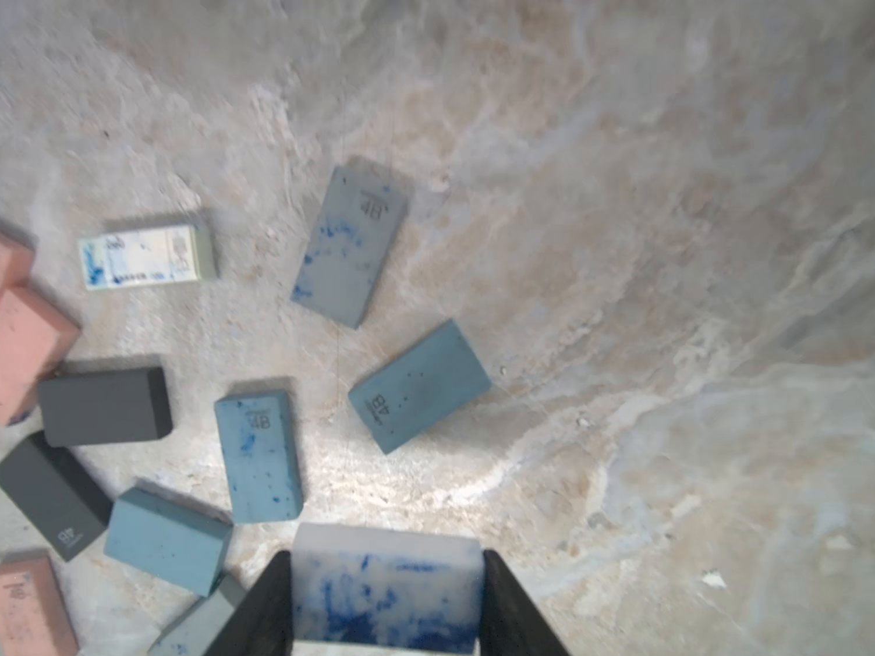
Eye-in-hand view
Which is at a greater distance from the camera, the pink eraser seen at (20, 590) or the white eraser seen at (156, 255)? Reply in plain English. From the camera's viewpoint, the farther of the pink eraser seen at (20, 590) and the white eraser seen at (156, 255) is the pink eraser.
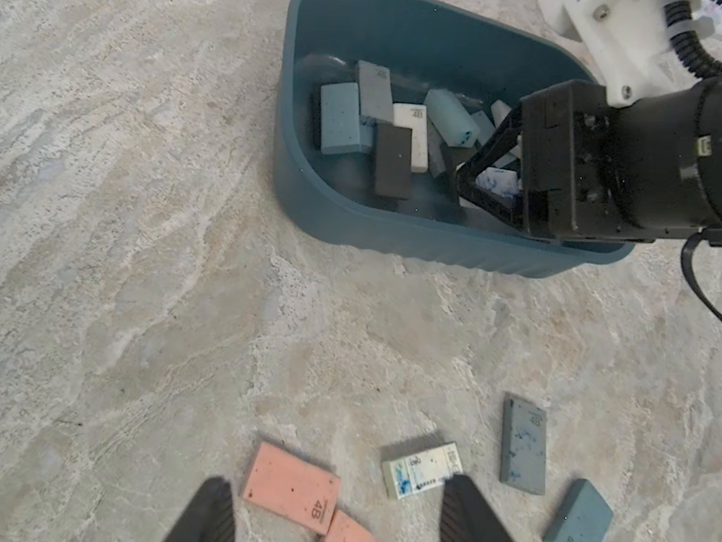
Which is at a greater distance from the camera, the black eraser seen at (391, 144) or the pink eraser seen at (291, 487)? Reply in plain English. From the camera's viewpoint, the farther of the black eraser seen at (391, 144) and the pink eraser seen at (291, 487) is the black eraser.
